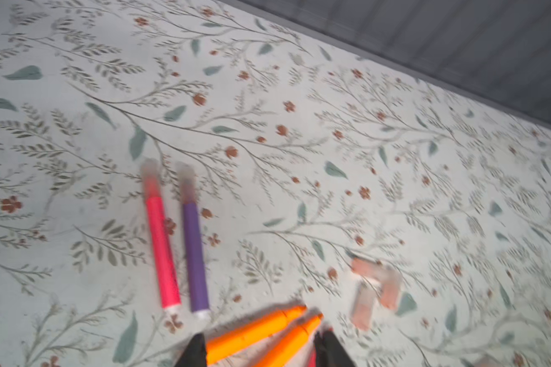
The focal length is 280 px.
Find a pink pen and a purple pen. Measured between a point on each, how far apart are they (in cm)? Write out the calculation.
Pink pen: at (161, 249), depth ≈ 24.5 cm
Purple pen: at (194, 257), depth ≈ 25.2 cm
Offset in the image plane ≈ 2.8 cm
Depth offset = 25.2 − 24.5 = 0.7 cm
Distance = √(offset in the image plane² + depth offset²) = √(2.8² + 0.7²) = 2.9 cm
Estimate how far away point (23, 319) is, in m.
0.211
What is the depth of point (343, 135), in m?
0.380
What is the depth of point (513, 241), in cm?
39.2
